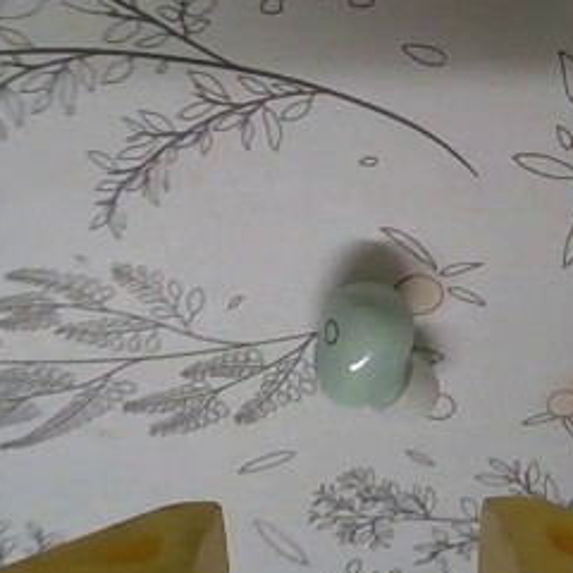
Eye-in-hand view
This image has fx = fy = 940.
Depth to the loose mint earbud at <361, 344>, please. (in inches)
5.9 in
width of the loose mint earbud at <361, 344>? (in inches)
0.6 in
